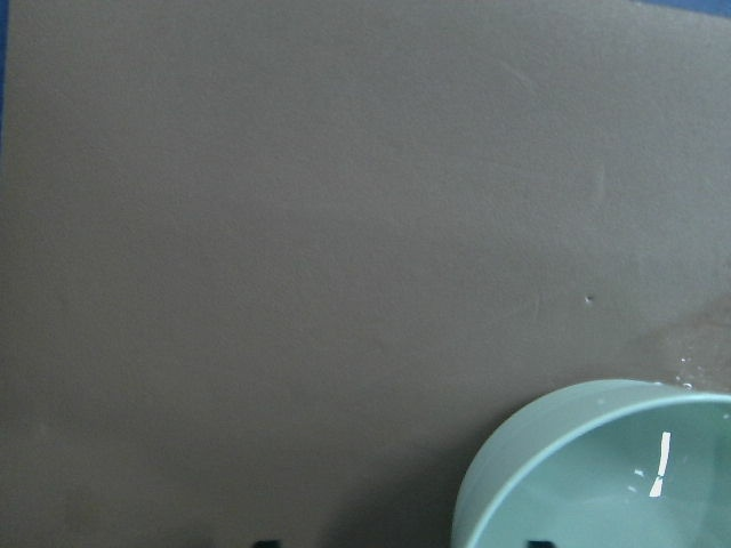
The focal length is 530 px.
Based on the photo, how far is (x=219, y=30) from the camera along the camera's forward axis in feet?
0.504

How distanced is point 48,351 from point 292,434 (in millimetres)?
79

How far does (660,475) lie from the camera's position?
0.557 ft

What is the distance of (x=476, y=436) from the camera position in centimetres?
17.2

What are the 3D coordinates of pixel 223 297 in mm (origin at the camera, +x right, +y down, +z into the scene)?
(-44, 6, 163)

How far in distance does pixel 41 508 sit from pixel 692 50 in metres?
0.248

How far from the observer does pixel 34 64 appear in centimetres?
15.2

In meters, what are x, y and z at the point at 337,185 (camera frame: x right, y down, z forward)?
(-0.009, -0.028, 0.161)

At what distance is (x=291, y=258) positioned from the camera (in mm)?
163

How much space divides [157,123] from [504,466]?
0.147m

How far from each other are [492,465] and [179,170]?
13.1cm

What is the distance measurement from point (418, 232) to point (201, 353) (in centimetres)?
7.7

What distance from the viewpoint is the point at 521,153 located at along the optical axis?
16.2 cm

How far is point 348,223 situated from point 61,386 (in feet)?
0.336

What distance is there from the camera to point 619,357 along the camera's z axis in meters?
0.171

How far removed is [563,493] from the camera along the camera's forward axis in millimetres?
170

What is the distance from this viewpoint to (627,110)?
0.162m

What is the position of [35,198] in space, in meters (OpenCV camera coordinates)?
(-0.098, -0.023, 0.157)
